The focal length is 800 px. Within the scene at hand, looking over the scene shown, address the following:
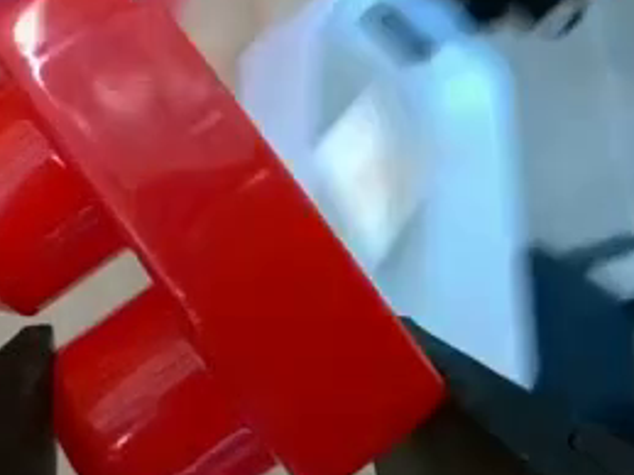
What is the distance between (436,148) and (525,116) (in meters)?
2.371

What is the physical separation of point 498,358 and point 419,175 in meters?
0.111

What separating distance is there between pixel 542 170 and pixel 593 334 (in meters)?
1.293

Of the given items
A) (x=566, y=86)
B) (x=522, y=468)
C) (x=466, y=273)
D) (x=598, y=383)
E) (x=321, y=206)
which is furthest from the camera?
(x=566, y=86)

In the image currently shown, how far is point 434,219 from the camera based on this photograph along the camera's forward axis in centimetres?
45.5

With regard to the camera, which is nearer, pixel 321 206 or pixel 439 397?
pixel 439 397

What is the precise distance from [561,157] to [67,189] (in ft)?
9.601

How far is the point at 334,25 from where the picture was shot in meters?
0.421

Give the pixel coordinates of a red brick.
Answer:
(162, 295)

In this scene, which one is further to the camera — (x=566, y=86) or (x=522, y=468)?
(x=566, y=86)

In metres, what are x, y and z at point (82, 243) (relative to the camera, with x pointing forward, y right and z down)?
(0.091, -0.028, 0.001)

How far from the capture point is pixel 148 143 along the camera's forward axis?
0.083 meters

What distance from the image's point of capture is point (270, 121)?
1.226 ft

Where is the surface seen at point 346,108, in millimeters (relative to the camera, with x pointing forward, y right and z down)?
(414, 13, -65)

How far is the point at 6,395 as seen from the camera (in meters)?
0.077

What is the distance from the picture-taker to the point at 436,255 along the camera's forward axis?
1.463ft

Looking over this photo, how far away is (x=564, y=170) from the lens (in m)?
2.875

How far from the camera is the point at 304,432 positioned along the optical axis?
85 mm
